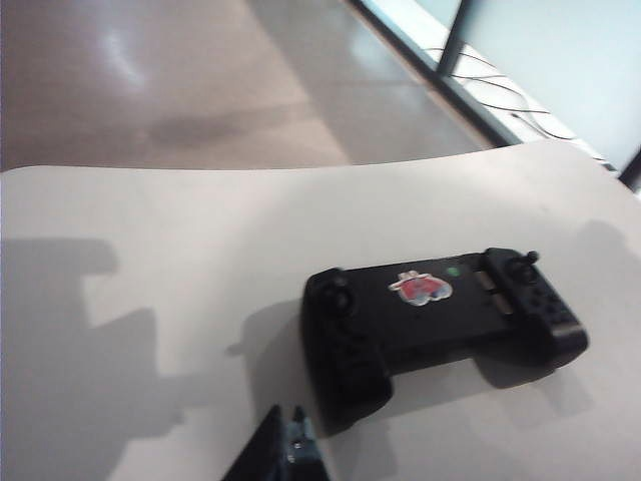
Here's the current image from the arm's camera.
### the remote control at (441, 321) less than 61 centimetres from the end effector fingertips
yes

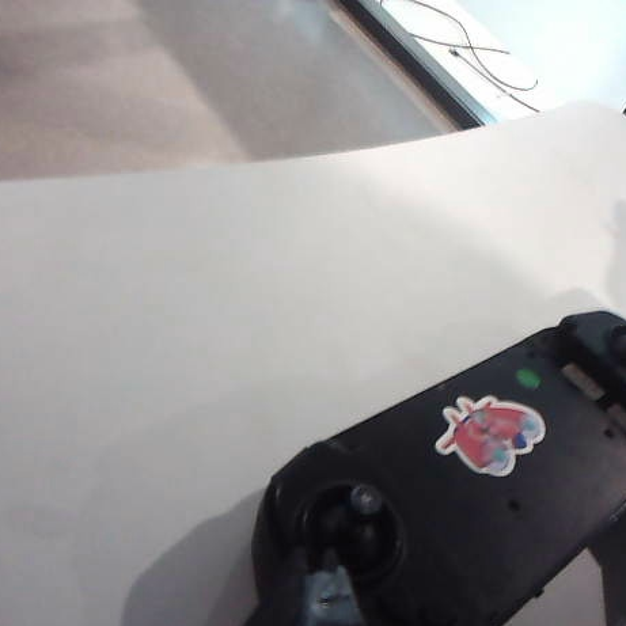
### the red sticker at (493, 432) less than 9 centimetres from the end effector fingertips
no

